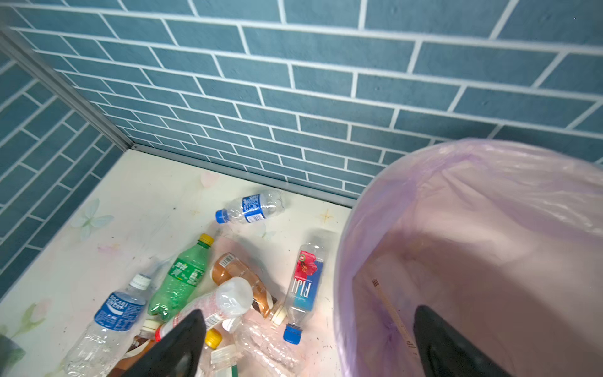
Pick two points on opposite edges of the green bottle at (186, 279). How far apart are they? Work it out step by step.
Physical size: about 5.7 cm
Opposite edges: (170, 269), (196, 285)
Apparent size = sqrt((196 - 170)^2 + (285 - 269)^2) = 31 px
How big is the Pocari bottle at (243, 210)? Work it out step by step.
Physical size: about 15.8 cm
Opposite edges: (216, 219), (281, 199)
Apparent size = sqrt((281 - 216)^2 + (219 - 199)^2) = 68 px
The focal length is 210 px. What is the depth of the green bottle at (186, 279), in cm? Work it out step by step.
Depth = focal length * physical size / apparent size = 210 * 5.7 / 31 = 38.6 cm
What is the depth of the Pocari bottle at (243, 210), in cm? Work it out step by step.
Depth = focal length * physical size / apparent size = 210 * 15.8 / 68 = 48.8 cm
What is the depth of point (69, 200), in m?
0.599
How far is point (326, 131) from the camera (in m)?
0.378
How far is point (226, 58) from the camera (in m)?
0.321
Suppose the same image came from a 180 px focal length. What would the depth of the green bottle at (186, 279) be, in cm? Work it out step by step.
Depth = focal length * physical size / apparent size = 180 * 5.7 / 31 = 33.1 cm
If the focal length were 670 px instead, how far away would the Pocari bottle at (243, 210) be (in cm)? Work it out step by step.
Depth = focal length * physical size / apparent size = 670 * 15.8 / 68 = 155.7 cm
